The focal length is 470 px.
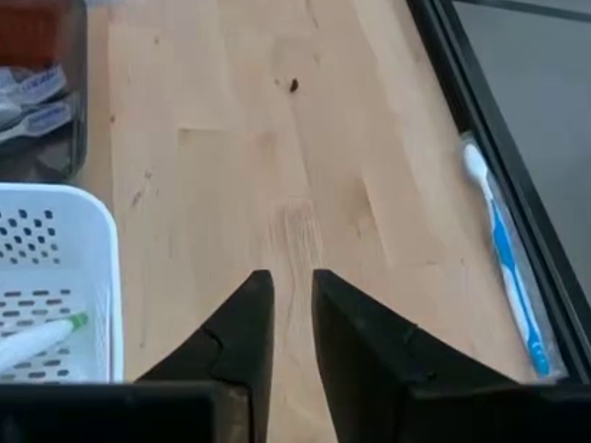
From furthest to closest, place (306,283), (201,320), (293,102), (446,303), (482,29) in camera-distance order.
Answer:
(482,29) → (293,102) → (446,303) → (306,283) → (201,320)

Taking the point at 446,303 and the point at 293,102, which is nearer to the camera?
the point at 446,303

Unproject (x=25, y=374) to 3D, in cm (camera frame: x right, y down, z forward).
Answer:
(-13.8, 7.9, 22.4)

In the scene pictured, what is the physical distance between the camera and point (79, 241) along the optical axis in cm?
22.2

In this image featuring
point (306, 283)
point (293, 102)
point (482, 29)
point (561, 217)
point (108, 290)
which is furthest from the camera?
point (482, 29)

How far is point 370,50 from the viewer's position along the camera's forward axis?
43.4cm

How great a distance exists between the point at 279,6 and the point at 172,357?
16.29 inches

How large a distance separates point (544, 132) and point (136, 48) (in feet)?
6.223

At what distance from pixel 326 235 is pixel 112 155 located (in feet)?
0.514

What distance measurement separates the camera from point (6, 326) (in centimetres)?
23.1

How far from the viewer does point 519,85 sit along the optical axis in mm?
1968

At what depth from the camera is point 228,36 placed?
1.245 ft

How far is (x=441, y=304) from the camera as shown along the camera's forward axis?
341 mm

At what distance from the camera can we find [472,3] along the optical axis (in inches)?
83.31

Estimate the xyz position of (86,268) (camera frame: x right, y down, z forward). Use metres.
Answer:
(-0.115, 0.026, 0.245)

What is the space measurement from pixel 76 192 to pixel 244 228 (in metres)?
0.136

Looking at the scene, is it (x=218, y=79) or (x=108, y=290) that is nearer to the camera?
(x=108, y=290)

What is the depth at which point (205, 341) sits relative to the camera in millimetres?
68

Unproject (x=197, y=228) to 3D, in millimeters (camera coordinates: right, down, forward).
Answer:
(-65, 5, 299)

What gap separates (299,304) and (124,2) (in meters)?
0.275

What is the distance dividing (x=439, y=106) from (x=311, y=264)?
21.1 centimetres

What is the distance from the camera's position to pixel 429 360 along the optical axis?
6.6cm
